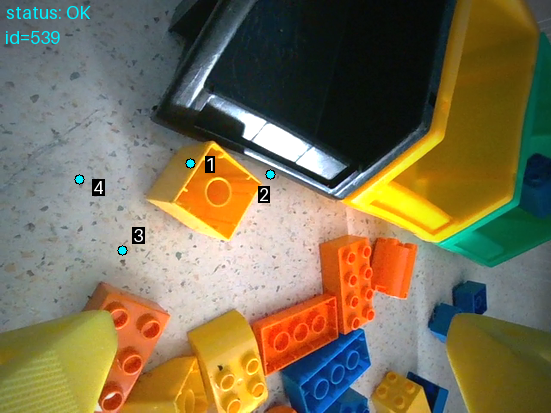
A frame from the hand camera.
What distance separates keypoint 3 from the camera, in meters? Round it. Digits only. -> 0.16
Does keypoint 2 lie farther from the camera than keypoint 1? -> yep
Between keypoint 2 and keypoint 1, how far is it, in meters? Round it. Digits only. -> 0.08
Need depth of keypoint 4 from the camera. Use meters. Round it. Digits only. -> 0.15
